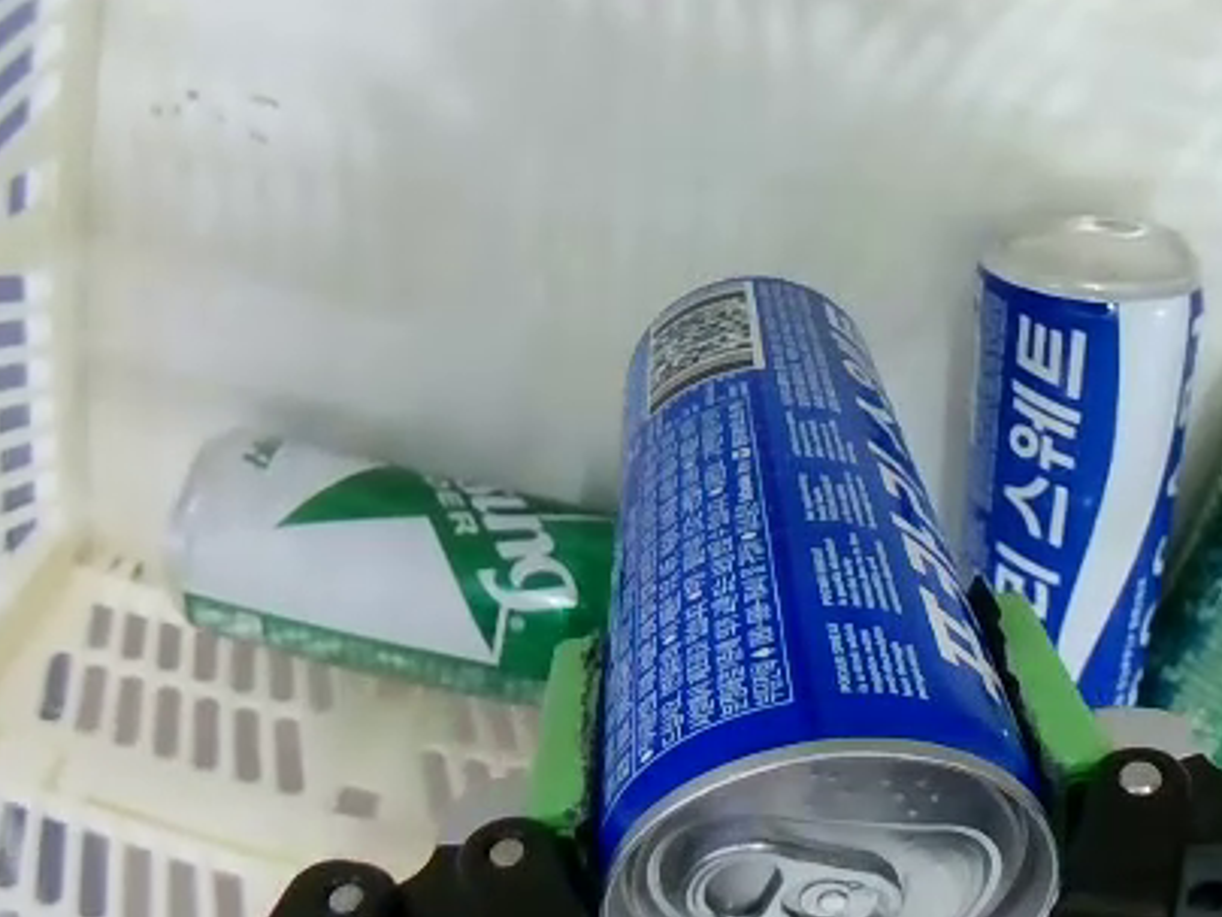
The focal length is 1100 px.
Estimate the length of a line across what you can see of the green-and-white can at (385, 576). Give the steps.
Real size ≈ 4.9 cm
Edge pixels: (365, 665), (410, 470)
Apparent size = √((410 − 365)² + (665 − 470)²) = 200 px
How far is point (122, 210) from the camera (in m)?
0.248
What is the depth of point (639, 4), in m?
0.237
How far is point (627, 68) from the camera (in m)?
0.242
